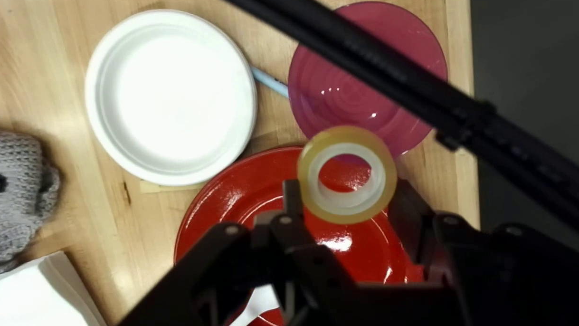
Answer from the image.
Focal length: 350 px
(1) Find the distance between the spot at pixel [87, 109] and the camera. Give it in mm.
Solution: The spot at pixel [87, 109] sits about 319 millimeters away.
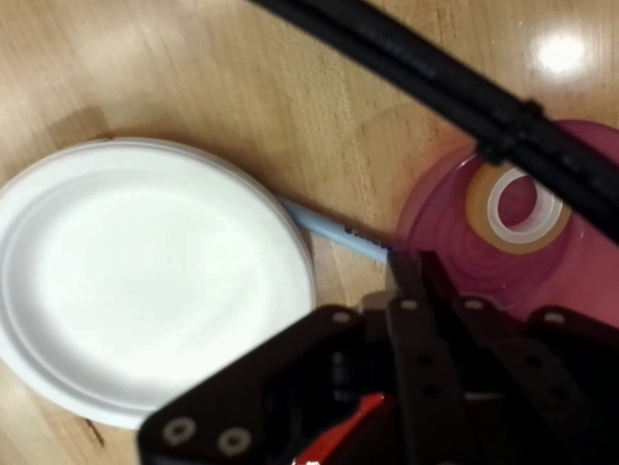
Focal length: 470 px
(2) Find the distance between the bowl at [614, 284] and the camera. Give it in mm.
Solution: The bowl at [614, 284] sits about 221 millimeters away.
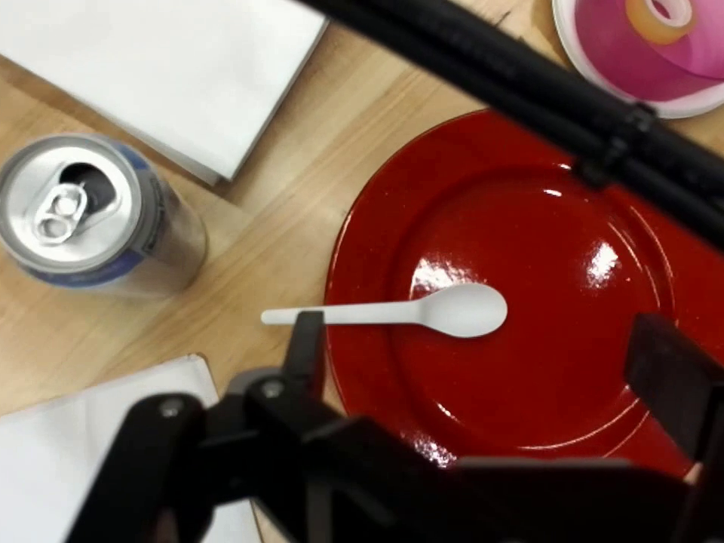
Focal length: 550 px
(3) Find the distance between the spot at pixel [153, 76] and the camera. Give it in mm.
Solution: The spot at pixel [153, 76] sits about 315 millimeters away.
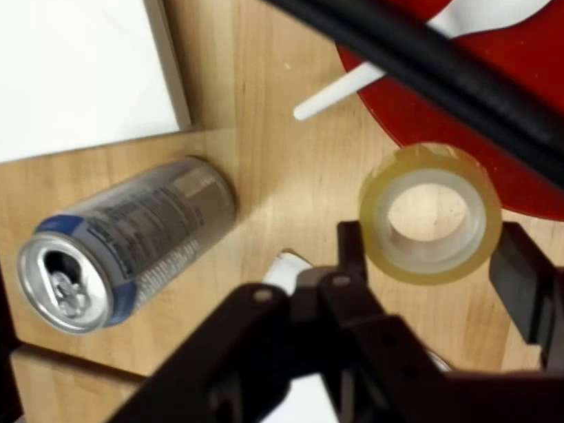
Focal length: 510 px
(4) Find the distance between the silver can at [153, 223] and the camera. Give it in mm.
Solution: The silver can at [153, 223] sits about 283 millimeters away.
